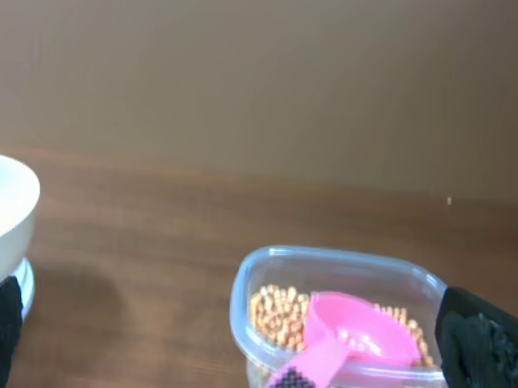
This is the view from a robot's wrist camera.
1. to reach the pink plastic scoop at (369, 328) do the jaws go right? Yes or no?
Yes
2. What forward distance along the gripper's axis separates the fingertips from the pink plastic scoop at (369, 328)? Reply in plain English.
Only counting the approach direction, the pink plastic scoop at (369, 328) is forward of the fingertip plane by 16.0 cm.
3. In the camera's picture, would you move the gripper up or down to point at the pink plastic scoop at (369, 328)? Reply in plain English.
In the wrist camera frame, the gripper points at the pink plastic scoop at (369, 328) by going down.
